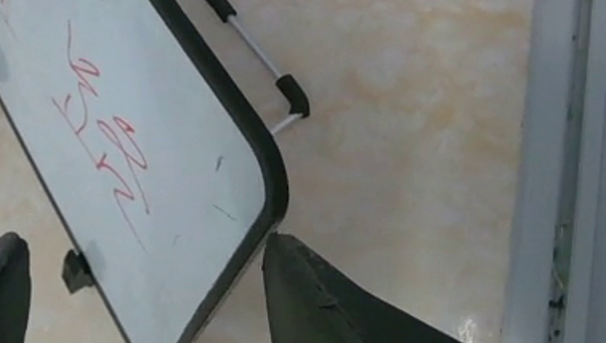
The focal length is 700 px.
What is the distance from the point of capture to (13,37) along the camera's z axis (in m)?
0.341

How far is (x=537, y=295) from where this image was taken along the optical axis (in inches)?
14.61

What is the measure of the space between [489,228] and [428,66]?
0.093 meters

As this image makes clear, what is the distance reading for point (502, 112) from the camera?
1.278 feet

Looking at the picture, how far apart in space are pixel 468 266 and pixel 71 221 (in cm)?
21.1

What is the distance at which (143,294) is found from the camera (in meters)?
0.313

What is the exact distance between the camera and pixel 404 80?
399 millimetres

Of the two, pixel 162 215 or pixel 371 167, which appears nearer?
pixel 162 215

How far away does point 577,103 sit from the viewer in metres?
0.398

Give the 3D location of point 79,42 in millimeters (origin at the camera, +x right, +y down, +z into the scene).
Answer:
(-91, -53, 270)

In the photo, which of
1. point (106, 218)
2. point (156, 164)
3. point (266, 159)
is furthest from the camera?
point (106, 218)

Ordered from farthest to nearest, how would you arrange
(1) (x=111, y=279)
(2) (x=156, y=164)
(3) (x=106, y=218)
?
(1) (x=111, y=279)
(3) (x=106, y=218)
(2) (x=156, y=164)

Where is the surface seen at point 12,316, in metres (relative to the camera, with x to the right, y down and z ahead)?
(-0.055, 0.028, 0.124)

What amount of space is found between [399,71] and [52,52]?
194 mm

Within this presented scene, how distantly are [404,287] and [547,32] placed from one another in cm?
15.6

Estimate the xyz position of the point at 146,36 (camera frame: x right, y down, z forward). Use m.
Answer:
(-0.051, -0.044, 0.221)

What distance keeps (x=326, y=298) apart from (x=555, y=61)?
0.324 meters

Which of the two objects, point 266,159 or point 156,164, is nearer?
point 266,159

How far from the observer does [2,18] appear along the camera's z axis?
1.126 ft

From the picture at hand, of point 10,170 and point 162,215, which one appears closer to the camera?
point 162,215

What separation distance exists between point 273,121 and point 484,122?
4.43 inches

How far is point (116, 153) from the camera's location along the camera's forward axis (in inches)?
11.01

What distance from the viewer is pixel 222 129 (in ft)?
0.673
